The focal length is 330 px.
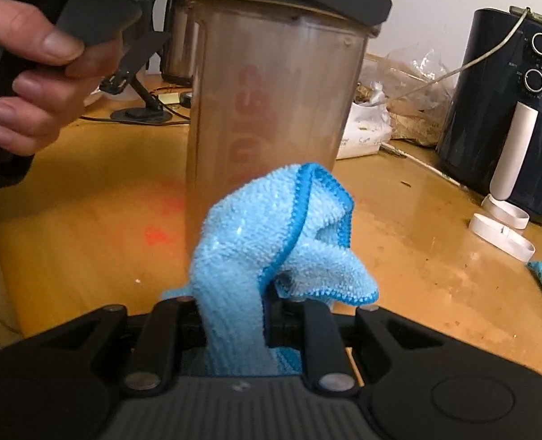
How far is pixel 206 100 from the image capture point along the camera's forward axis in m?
0.135

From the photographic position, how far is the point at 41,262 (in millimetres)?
174

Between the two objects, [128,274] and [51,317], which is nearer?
[51,317]

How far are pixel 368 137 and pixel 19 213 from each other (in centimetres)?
43.5

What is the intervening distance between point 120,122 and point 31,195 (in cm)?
21.6

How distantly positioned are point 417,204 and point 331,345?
33.0 cm

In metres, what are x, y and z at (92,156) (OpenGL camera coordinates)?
(-0.189, 0.067, -0.314)

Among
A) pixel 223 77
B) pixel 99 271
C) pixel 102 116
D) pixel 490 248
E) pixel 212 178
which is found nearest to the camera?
pixel 223 77

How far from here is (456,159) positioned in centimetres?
46.2

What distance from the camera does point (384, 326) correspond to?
3.33 inches

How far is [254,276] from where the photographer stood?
97mm

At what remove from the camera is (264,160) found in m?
0.143

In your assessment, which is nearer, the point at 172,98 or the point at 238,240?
the point at 238,240

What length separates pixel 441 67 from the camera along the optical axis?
641mm

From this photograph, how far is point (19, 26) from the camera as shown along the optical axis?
0.289 feet

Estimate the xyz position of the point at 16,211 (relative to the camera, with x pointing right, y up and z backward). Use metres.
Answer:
(-0.201, 0.005, -0.208)

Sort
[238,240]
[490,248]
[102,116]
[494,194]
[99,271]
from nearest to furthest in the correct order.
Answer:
[238,240] → [99,271] → [490,248] → [494,194] → [102,116]

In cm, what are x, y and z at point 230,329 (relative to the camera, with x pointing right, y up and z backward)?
(-1.1, -3.1, -8.9)

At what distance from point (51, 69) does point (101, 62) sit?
2.5cm

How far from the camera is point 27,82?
0.369 ft

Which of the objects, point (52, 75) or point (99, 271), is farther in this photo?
point (99, 271)

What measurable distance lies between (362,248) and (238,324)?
189 millimetres

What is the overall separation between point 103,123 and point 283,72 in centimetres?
37.5
